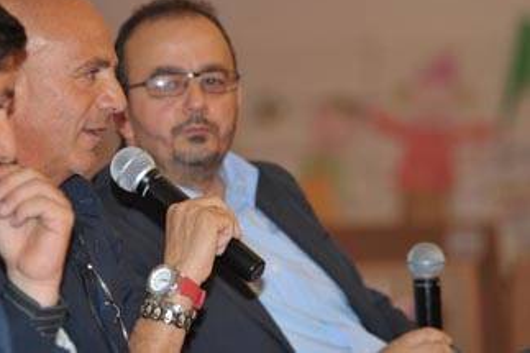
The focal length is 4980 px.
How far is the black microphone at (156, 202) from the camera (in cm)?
583.0
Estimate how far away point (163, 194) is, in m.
5.804
